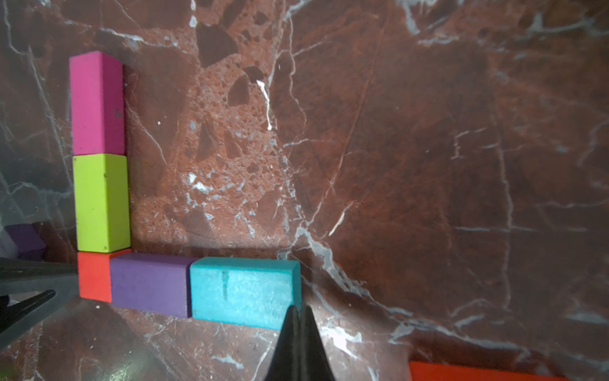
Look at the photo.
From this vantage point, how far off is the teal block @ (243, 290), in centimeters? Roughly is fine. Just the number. 11
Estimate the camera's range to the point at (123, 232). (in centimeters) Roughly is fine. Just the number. 15
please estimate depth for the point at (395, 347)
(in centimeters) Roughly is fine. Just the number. 10
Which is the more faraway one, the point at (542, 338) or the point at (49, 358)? point at (49, 358)
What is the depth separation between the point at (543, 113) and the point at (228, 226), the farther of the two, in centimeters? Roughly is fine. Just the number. 4
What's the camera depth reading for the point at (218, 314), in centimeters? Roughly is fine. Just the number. 11
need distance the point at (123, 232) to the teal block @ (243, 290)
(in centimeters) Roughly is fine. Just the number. 10
